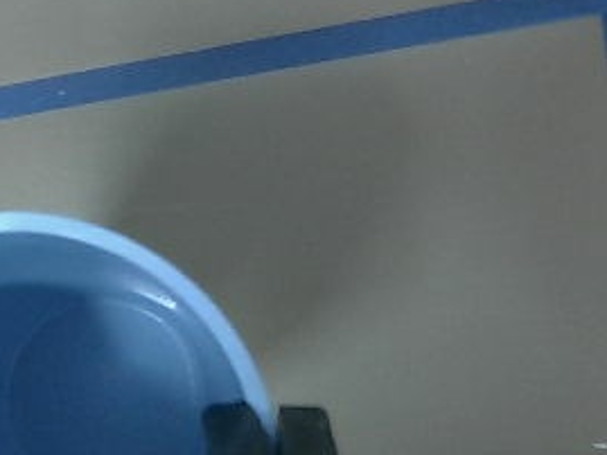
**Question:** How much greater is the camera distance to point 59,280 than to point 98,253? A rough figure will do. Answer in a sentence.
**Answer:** In this image, point 59,280 is behind point 98,253 by roughly 4 centimetres.

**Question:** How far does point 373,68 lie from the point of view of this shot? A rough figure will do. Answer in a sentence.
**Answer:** From the viewpoint of this photo, point 373,68 is 30 centimetres away.

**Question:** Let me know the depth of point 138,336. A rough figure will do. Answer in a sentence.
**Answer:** The camera depth at point 138,336 is 24 centimetres.

